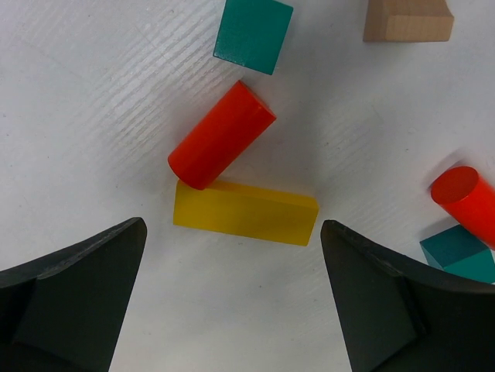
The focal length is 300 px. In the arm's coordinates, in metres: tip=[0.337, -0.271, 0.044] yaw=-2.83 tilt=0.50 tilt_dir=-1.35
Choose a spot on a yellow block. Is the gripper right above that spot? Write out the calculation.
Yellow block: at (246, 213)
Going straight down, the gripper lands at: (233, 216)
Offset right in the picture ≈ 0.007 m
Offset up in the picture ≈ 0.002 m
Picture right, in the arm's axes = (cos(yaw), sin(yaw)) = (cos(-2.83), sin(-2.83)) = (-0.952, -0.307)
Picture up, in the arm's axes = (-sin(yaw), cos(yaw)) = (0.307, -0.952)
Move = offset right × picture right + offset up × picture up = 0.007 × (-0.952, -0.307) + 0.002 × (0.307, -0.952) = (-0.006, -0.004) m
Target = tip + move = (0.337, -0.271) + (-0.006, -0.004) = (0.331, -0.275) m
Distance to move = √((-0.006)² + (-0.004)²) = 0.007 m
Lined up (within 0.02 m)? 0.007 < 0.02, so yes
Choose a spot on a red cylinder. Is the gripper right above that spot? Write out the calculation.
Red cylinder: at (222, 136)
Going straight down, the gripper lands at: (233, 216)
Offset right in the picture ≈ -0.005 m
Offset up in the picture ≈ 0.045 m
Picture right, in the arm's axes = (cos(yaw), sin(yaw)) = (cos(-2.83), sin(-2.83)) = (-0.952, -0.307)
Picture up, in the arm's axes = (-sin(yaw), cos(yaw)) = (0.307, -0.952)
Move = offset right × picture right + offset up × picture up = -0.005 × (-0.952, -0.307) + 0.045 × (0.307, -0.952) = (0.019, -0.041) m
Target = tip + move = (0.337, -0.271) + (0.019, -0.041) = (0.356, -0.312) m
Distance to move = √(0.019² + (-0.041)²) = 0.045 m
Lined up (within 0.02 m)? 0.045 ≥ 0.02, so no
